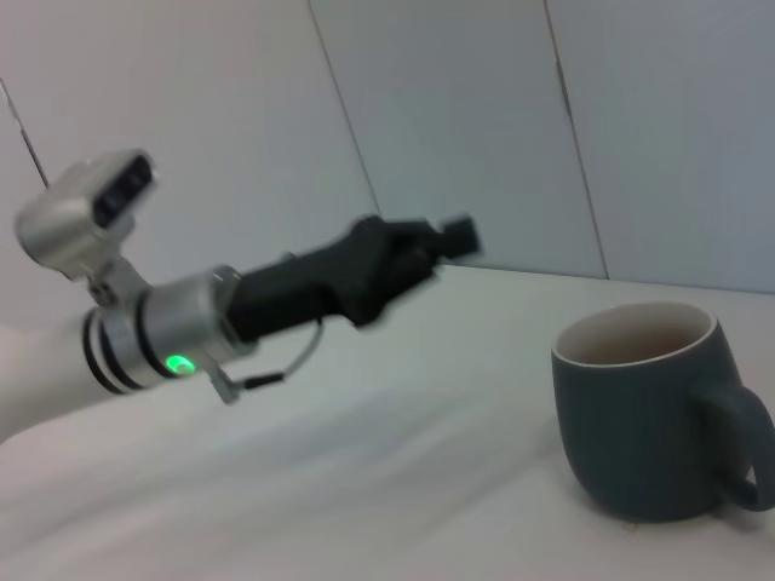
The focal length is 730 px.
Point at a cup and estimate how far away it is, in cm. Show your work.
Location: (655, 412)
Endpoints: (651, 302), (677, 519)
Size in pixels = √((677 - 651)² + (519 - 302)²) = 219 px
Real size ≈ 11.2 cm
Depth = focal length × real size / size in pixels = 730 × 11.2 / 219 = 37.3 cm
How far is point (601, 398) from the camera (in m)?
0.354
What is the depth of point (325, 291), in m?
0.419
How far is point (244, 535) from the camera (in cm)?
47.1
